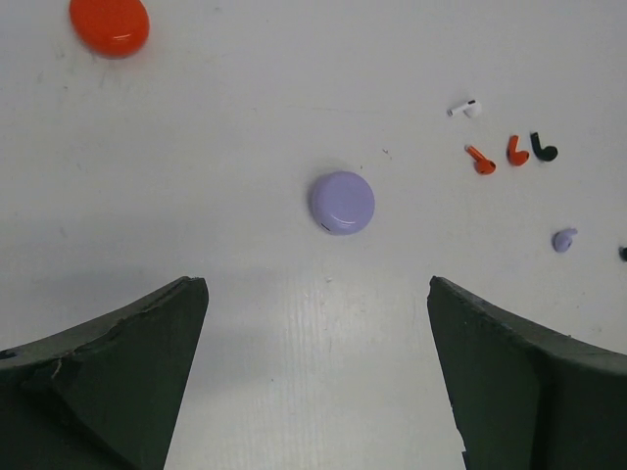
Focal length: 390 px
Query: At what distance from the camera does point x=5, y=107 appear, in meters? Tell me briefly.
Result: Point x=5, y=107 is at a depth of 0.245 m.
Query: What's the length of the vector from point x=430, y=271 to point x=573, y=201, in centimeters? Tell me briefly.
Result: The straight-line distance between point x=430, y=271 and point x=573, y=201 is 18.8 cm.
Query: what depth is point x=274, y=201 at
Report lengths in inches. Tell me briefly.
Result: Along the camera's viewing axis, point x=274, y=201 is 11.4 in out.
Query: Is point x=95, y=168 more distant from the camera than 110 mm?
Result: yes
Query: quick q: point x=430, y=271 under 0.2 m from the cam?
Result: no
